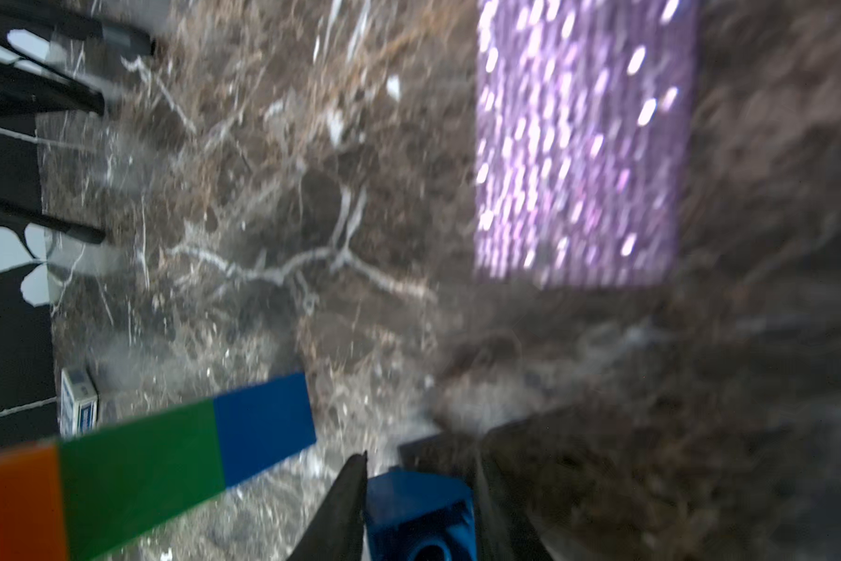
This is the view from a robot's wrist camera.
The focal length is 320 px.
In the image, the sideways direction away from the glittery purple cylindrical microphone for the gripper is left.
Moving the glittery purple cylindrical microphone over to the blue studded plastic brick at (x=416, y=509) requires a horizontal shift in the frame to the left.
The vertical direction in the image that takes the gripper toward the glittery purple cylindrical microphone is up.
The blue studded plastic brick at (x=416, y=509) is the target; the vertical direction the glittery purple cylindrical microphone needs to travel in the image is down.
